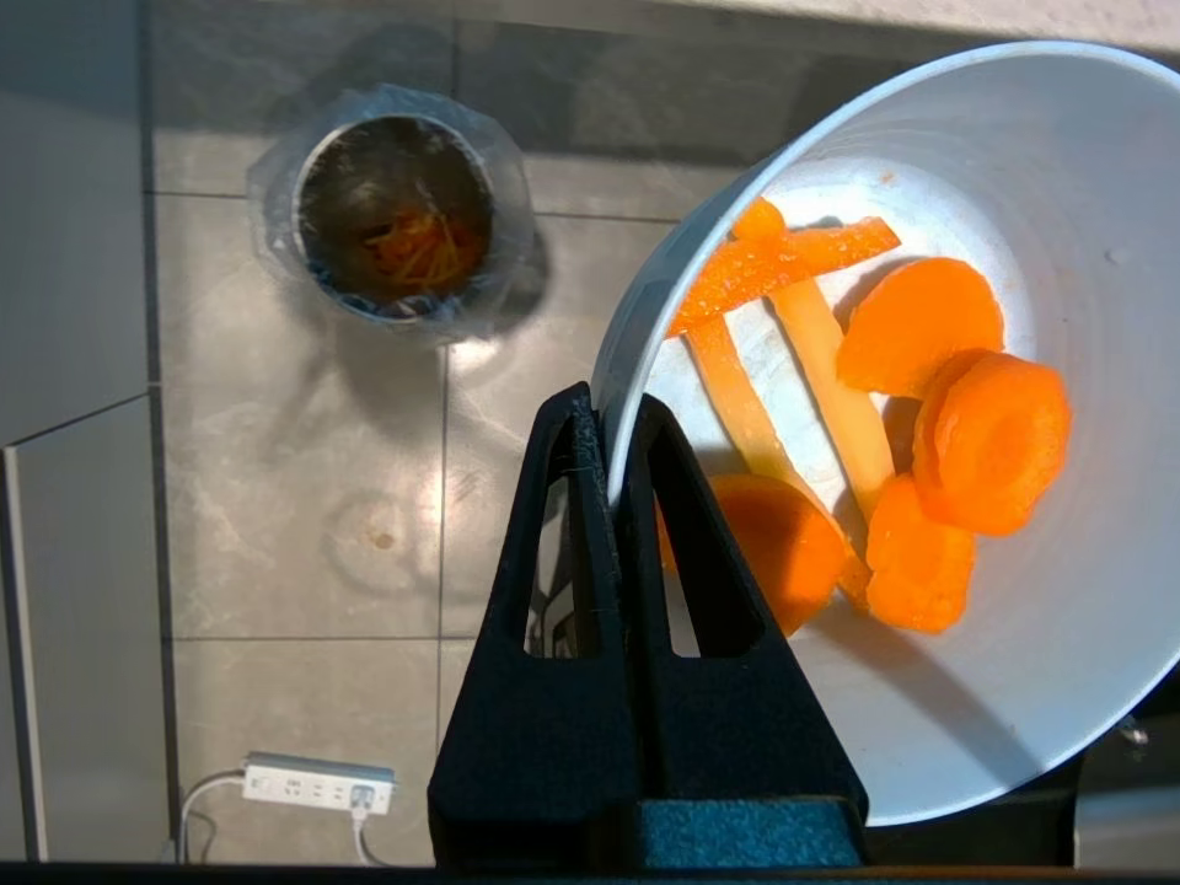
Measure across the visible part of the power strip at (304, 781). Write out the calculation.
Actual size: about 21.0 cm
Endpoints: (244, 774), (392, 792)
Apparent size = sqrt((392 - 244)^2 + (792 - 774)^2) = 149 px
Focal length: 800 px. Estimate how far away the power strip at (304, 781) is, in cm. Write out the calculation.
Depth = focal length * actual size / apparent size = 800 * 21.0 / 149 = 112.8 cm
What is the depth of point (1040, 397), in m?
0.134
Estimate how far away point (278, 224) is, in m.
0.749
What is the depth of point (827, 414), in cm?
14.6
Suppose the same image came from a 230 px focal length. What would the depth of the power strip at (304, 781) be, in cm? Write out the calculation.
Depth = focal length * actual size / apparent size = 230 * 21.0 / 149 = 32.4 cm
